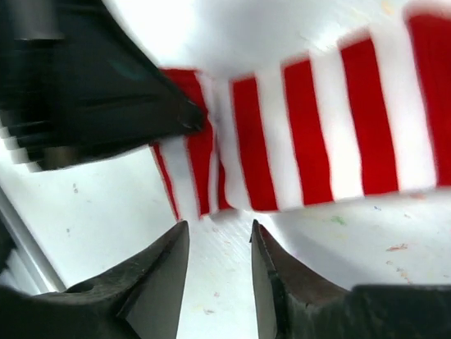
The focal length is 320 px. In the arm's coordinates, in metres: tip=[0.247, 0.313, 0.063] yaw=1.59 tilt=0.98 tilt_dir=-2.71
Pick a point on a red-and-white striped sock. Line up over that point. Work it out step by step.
Red-and-white striped sock: pixel (381, 115)
Spot straight below the gripper: (268, 220)
Gap right in the image ≈ 0.063 m
Gap up in the image ≈ 0.056 m
Image right, in the arm's axes = (cos(yaw), sin(yaw)) = (cos(1.59), sin(1.59)) = (-0.019, 1.000)
Image up, in the arm's axes = (-sin(yaw), cos(yaw)) = (-1.000, -0.019)
Move = gap right × image right + gap up × image up = 0.063 × (-0.019, 1.000) + 0.056 × (-1.000, -0.019) = (-0.057, 0.062) m
Goal = tip + move = (0.247, 0.313) + (-0.057, 0.062) = (0.190, 0.375) m
Length of the move = √((-0.057)² + 0.062²) = 0.084 m
Lined up before the move (within 0.02 m)? 0.084 ≥ 0.02, so no
